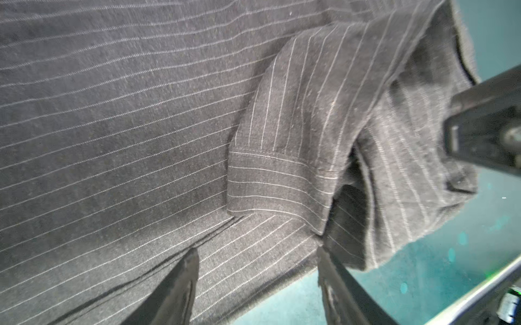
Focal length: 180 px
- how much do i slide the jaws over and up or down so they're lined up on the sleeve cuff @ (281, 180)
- Right by 0.8 in and up by 0.1 in.
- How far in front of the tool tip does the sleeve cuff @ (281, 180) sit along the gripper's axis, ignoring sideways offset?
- Approx. 2.7 in.
